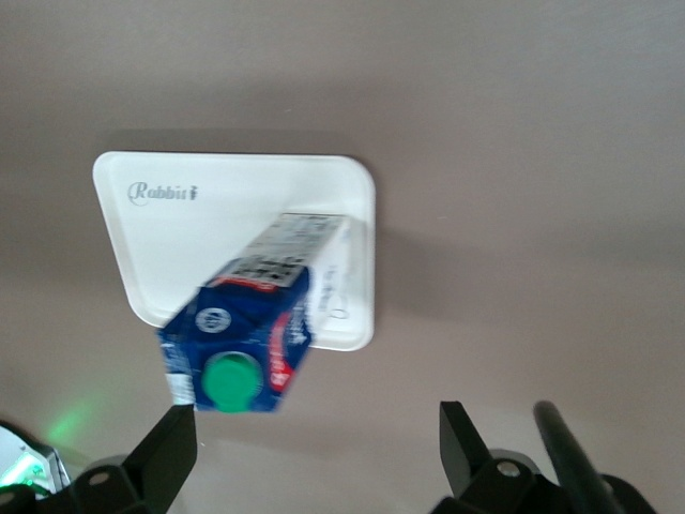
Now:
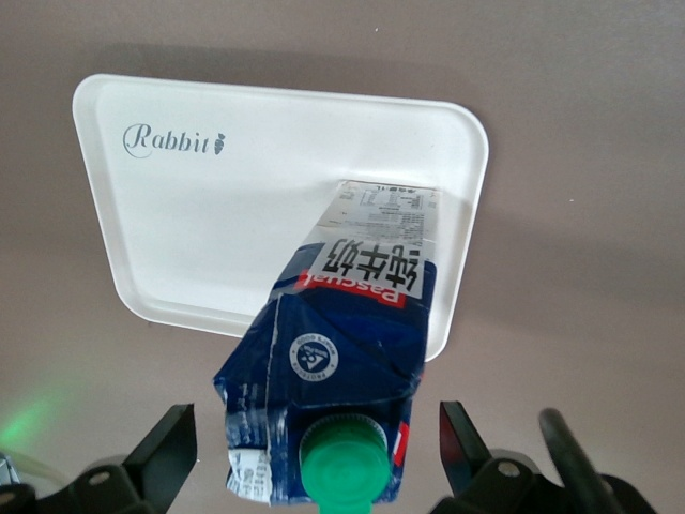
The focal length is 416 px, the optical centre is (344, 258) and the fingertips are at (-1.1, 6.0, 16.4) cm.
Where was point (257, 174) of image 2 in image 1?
[220, 212]
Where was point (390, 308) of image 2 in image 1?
[261, 292]
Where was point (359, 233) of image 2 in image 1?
[271, 250]
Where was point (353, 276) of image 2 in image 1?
[248, 276]
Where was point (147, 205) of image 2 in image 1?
[147, 239]
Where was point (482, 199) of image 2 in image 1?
[378, 221]
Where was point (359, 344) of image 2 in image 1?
[241, 312]
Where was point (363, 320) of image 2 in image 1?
[245, 299]
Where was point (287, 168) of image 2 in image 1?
[240, 207]
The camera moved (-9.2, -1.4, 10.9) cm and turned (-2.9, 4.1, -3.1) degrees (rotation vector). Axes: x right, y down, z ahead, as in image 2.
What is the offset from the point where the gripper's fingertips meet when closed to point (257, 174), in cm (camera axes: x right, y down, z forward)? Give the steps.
In image 1: (220, 212)
Lens distortion: small
With the camera's turn undone = (220, 212) rotated by (2.9, -4.1, 3.1) degrees = (189, 181)
Parallax in x = 189 - 257 = -68 px
Pixels from centre = 189 - 344 = -155 px
Depth = (focal length × move right - pixels from centre × move ahead) / parallax = (416 × (-9.2) - (-155) × 10.9) / (-68) = (-3827.2 - (-1689.5)) / (-68) = -2137.7 / (-68) = 31.4 cm
Right of the camera = (x - centre x) × depth / focal length = (257 - 344) × 31.4 / 416 = -6.6 cm
Down from the camera = (y - centre y) × depth / focal length = (174 - 258) × 31.4 / 416 = -6.3 cm
From the fingertips = (right, down, depth) - fingertips = (-6.6, -6.3, 31.4) - (-1.1, 6.0, 16.4) = (-5.5, -12.3, 15.0) cm
Is that point where the fingertips would close? no
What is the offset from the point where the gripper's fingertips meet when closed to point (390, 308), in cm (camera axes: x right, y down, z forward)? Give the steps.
In image 1: (261, 292)
Lens distortion: small
With the camera's turn undone = (261, 292) rotated by (2.9, -4.1, 3.1) degrees = (229, 266)
Parallax in x = 229 - 390 = -161 px
Pixels from centre = 229 - 344 = -115 px
Depth = (focal length × move right - pixels from centre × move ahead) / parallax = (416 × (-9.2) - (-115) × 10.9) / (-161) = (-3827.2 - (-1253.5)) / (-161) = -2573.7 / (-161) = 16.0 cm
Right of the camera = (x - centre x) × depth / focal length = (390 - 344) × 16.0 / 416 = 1.8 cm
Down from the camera = (y - centre y) × depth / focal length = (308 - 258) × 16.0 / 416 = 1.9 cm
From the fingertips = (right, down, depth) - fingertips = (1.8, 1.9, 16.0) - (-1.1, 6.0, 16.4) = (2.9, -4.1, -0.4) cm
Is that point where the fingertips would close? no
